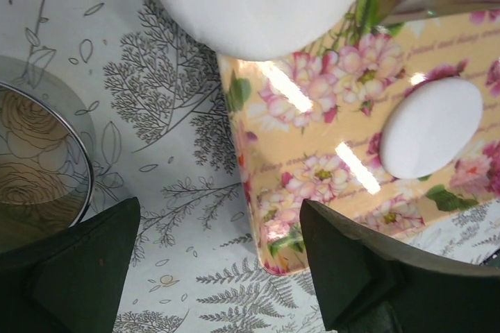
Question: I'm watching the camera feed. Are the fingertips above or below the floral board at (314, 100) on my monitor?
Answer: In the shot, the fingertips are below the floral board at (314, 100).

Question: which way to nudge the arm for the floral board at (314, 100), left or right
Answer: Looks like right.

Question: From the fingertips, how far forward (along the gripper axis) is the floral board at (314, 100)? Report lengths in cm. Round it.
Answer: Looks like 4 cm.

